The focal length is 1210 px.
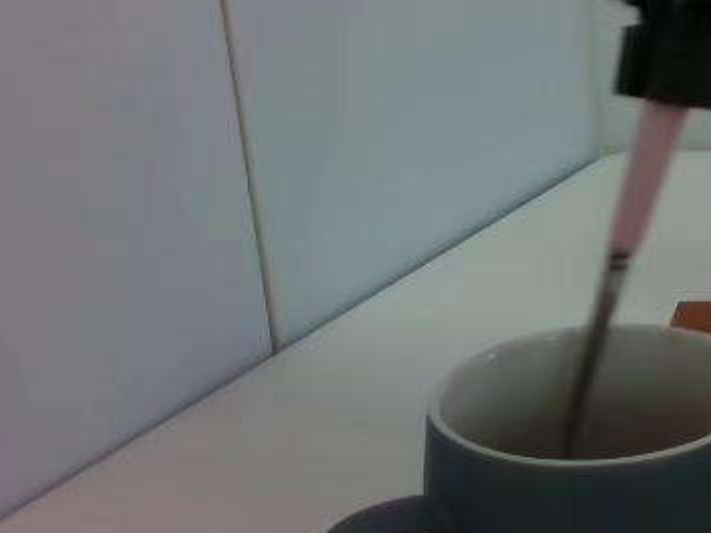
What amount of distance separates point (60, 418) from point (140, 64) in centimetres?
14.2

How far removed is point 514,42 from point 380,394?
0.32 m

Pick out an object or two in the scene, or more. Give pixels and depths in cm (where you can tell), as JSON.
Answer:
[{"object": "cup", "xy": [600, 528], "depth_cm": 24.6}, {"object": "spoon", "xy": [624, 250]}]

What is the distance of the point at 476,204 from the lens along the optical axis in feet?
2.38

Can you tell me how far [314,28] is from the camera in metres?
0.58

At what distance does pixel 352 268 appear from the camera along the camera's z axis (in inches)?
24.61

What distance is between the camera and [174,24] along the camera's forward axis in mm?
509

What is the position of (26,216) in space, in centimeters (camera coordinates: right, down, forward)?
(-11.9, -1.9, 45.6)

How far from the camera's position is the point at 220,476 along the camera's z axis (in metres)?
0.47

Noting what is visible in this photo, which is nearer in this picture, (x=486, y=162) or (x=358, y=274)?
(x=358, y=274)

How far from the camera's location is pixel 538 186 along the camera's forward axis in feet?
2.59

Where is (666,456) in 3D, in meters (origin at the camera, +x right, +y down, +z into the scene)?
(0.063, 0.039, 0.247)

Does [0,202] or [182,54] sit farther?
[182,54]

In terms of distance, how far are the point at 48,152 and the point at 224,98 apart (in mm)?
99

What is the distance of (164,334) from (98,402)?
0.04 m

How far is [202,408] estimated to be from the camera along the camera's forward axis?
0.53m

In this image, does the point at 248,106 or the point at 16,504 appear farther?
the point at 248,106

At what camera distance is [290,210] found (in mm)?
579
